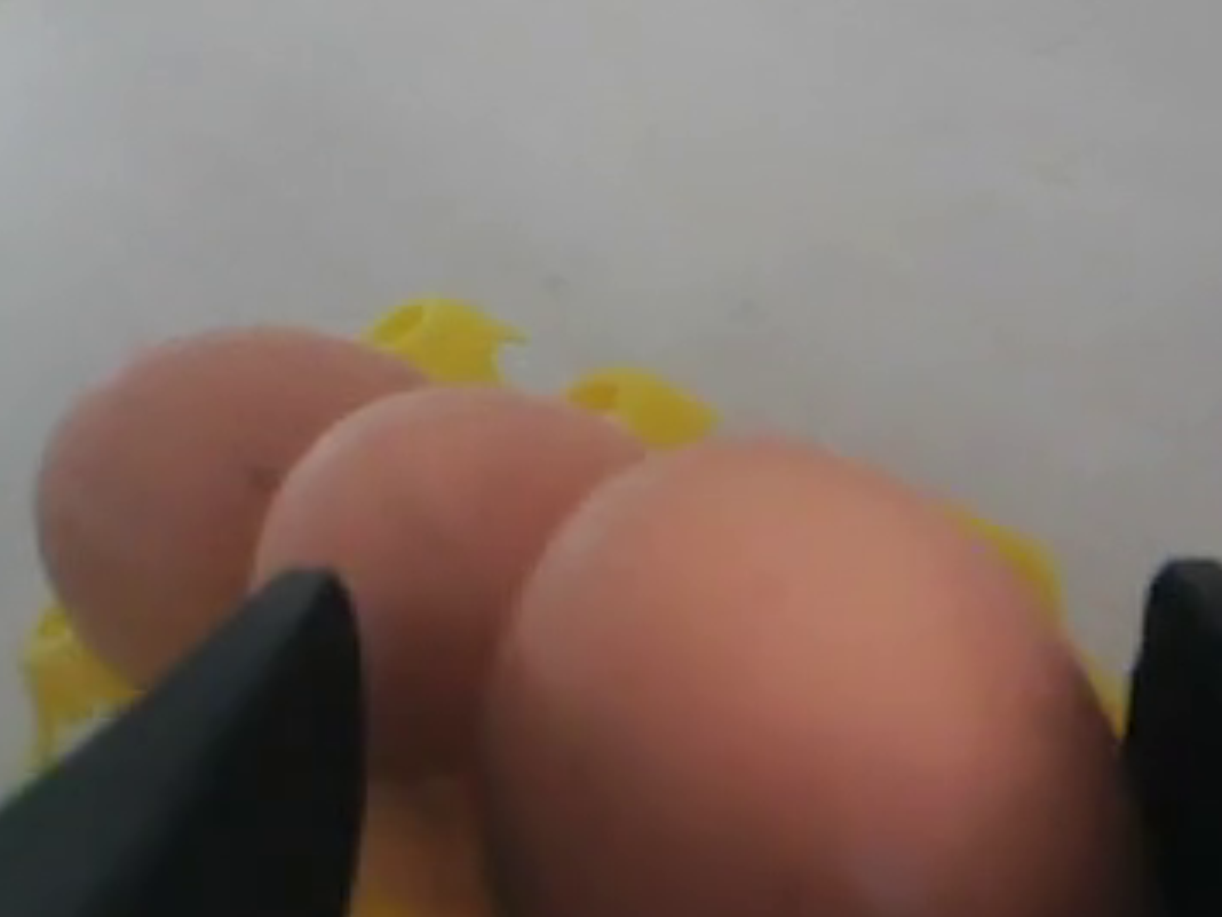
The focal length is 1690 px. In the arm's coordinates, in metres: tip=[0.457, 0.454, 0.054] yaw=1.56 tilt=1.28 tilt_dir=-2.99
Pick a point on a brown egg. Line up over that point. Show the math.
Brown egg: pixel (822, 784)
Where the gripper would land: (739, 681)
Gap right in the picture: about 0.013 m
Gap up in the picture: about -0.021 m
Picture right, in the arm's axes = (cos(yaw), sin(yaw)) = (cos(1.56), sin(1.56)) = (0.011, 1.000)
Picture up, in the arm's axes = (-sin(yaw), cos(yaw)) = (-1.000, 0.011)
Move = gap right * picture right + gap up * picture up = 0.013 * (0.011, 1.000) + (-0.021) * (-1.000, 0.011) = (0.021, 0.013) m
New position = tip + move = (0.457, 0.454) + (0.021, 0.013) = (0.478, 0.467) m
Length of the move = sqrt(0.021^2 + 0.013^2) = 0.025 m
Lined up before moving (within 0.02 m)? 0.025 >= 0.02, so no
